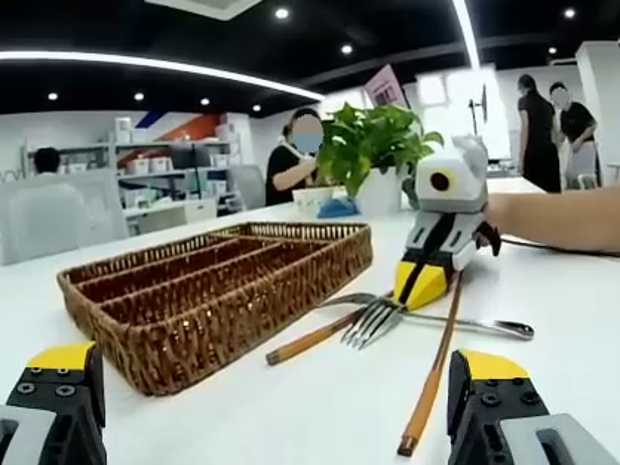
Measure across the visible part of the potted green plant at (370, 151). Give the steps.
Physical span ≈ 24.6 cm
Endpoints: (326, 122), (404, 174)
Apparent span = √((404 - 326)² + (174 - 122)²) = 94 px
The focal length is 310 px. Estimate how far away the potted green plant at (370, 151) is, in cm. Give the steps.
Depth = focal length × physical span / apparent span = 310 × 24.6 / 94 = 81.1 cm
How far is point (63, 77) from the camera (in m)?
3.202
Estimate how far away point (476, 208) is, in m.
0.286
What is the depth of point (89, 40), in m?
2.542
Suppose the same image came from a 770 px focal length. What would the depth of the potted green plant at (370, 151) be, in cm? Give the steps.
Depth = focal length × physical span / apparent span = 770 × 24.6 / 94 = 201.5 cm
